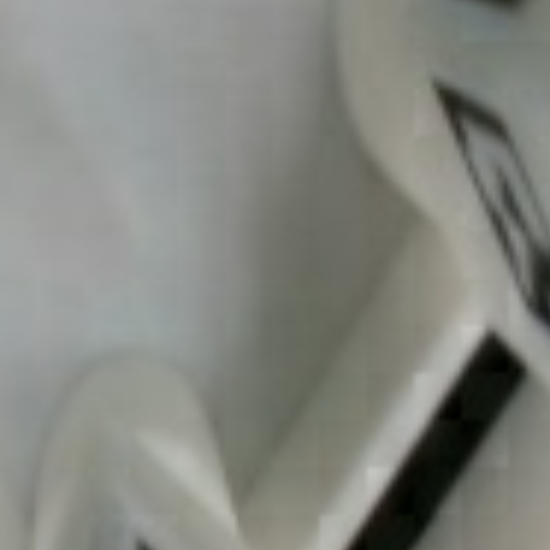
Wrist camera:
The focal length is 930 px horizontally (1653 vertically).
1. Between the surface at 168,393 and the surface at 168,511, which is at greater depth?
surface at 168,393
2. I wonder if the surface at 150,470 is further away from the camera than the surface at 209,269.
nope
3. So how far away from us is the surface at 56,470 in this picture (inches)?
5.7
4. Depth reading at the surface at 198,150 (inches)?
6.0
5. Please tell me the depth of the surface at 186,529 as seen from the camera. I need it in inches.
4.5
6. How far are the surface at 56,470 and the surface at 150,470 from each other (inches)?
1.3
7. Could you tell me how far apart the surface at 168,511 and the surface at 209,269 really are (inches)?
1.7
